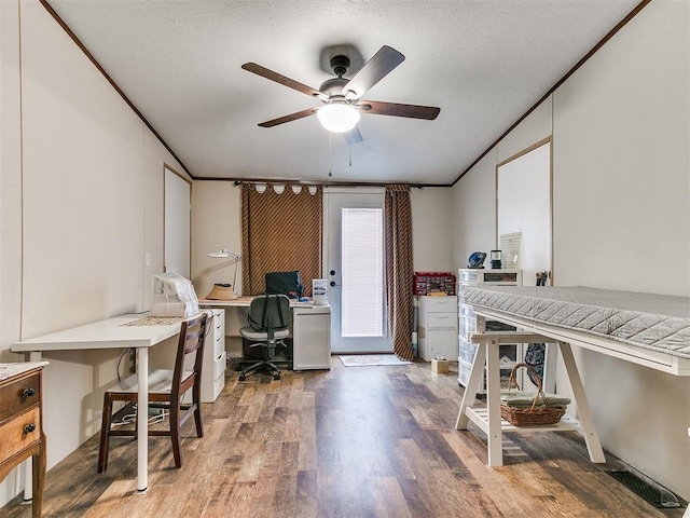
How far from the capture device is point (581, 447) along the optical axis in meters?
2.39

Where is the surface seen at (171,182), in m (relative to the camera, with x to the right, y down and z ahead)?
(-1.79, -0.79, 3.99)

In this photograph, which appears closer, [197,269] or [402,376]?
[402,376]

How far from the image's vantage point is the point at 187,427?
2.66 m

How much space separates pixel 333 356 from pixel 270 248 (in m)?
1.56

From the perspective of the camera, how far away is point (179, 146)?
12.6ft

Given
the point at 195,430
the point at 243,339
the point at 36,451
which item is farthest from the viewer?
the point at 243,339

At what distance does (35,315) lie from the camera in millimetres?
1965

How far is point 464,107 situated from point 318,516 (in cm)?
305

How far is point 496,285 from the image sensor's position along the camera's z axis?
334 cm

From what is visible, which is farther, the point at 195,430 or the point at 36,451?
the point at 195,430

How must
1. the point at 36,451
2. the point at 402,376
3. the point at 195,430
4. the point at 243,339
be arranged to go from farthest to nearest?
the point at 243,339 → the point at 402,376 → the point at 195,430 → the point at 36,451

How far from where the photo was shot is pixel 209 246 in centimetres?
474

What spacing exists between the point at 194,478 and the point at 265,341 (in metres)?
2.13

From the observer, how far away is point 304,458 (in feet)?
7.30

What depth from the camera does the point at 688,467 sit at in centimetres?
184

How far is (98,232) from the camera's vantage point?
8.41ft

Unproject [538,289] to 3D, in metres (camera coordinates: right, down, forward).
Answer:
(1.15, 0.18, 2.29)

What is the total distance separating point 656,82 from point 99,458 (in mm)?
3570

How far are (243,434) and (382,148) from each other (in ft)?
9.59

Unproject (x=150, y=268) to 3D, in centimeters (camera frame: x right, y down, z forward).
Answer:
(-174, 8, 344)

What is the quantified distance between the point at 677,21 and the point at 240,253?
4233 millimetres
